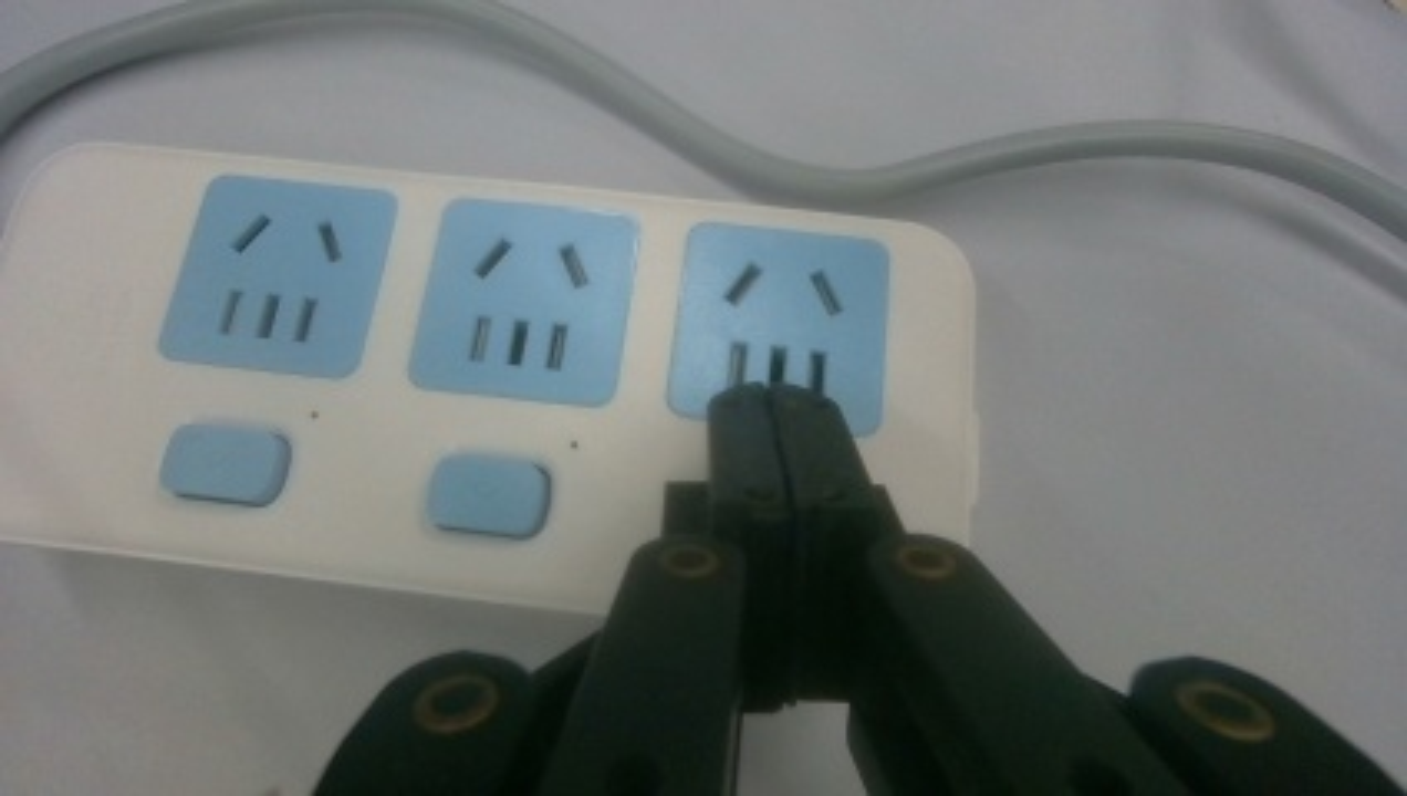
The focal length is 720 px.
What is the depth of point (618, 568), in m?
0.111
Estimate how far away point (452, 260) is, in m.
0.122
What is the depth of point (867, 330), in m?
0.120
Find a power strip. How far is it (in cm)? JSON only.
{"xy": [502, 369], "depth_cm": 11.7}
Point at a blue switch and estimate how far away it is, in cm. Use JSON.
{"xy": [486, 495], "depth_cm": 11.1}
